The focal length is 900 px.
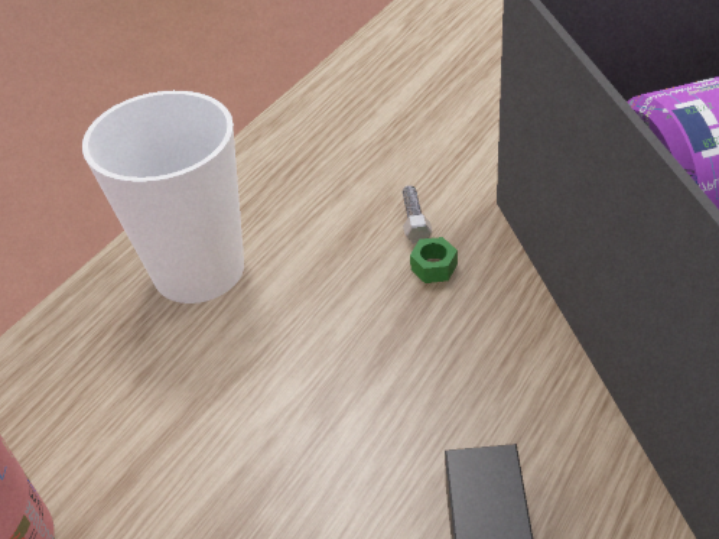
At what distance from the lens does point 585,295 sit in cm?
48.4

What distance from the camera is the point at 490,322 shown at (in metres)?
0.53

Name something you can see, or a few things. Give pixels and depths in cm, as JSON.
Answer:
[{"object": "nut", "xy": [433, 268], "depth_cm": 54.5}, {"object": "cup", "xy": [179, 205], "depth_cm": 49.2}]

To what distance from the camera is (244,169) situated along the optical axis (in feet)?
2.12

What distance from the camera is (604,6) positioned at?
507 mm

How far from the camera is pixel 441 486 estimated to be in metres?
0.46

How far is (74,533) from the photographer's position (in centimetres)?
45.9
